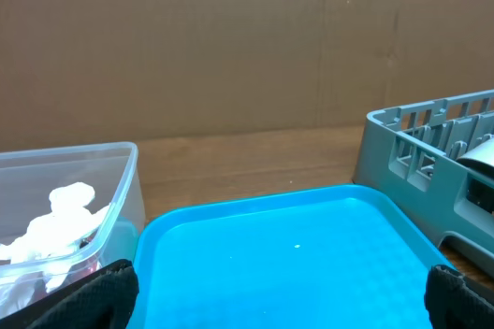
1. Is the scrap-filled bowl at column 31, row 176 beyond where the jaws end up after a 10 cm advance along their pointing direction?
Yes.
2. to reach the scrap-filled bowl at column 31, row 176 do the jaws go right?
No.
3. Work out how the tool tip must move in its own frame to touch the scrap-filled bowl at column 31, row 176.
Left by 27.5 cm / down by 8.0 cm / forward by 22.1 cm.
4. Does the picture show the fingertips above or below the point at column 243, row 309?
Above.
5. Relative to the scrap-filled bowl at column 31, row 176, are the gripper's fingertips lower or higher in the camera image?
Lower.
